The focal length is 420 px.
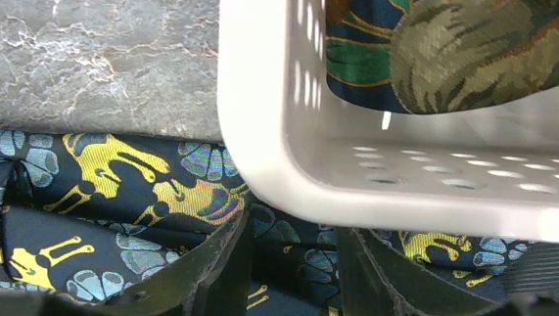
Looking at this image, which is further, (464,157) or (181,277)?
(464,157)

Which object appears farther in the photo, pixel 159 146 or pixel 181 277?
pixel 159 146

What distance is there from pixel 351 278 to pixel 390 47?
0.061m

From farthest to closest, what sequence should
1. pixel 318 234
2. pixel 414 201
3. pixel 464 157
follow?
pixel 318 234, pixel 464 157, pixel 414 201

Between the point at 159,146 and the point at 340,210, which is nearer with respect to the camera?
the point at 340,210

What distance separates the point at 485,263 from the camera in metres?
0.145

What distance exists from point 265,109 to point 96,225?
11.4cm

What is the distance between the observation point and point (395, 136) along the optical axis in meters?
0.144

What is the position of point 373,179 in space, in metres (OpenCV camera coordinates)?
(0.018, 0.004, 0.081)

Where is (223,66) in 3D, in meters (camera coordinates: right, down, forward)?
(-0.009, -0.015, 0.069)

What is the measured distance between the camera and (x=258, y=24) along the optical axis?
6.8 centimetres

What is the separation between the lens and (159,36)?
0.156 meters

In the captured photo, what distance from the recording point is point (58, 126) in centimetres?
16.3

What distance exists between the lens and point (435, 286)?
0.262 ft

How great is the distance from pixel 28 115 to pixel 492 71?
16.1 centimetres

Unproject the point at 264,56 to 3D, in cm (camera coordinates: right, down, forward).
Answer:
(-0.2, -1.6, 6.8)

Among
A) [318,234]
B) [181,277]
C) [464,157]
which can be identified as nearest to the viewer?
[181,277]

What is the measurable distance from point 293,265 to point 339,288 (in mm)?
19

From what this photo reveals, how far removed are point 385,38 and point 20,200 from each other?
143 millimetres

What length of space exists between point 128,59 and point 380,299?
0.416ft

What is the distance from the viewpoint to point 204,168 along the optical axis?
0.506 ft

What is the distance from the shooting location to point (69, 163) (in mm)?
158

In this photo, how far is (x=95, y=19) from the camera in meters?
0.158
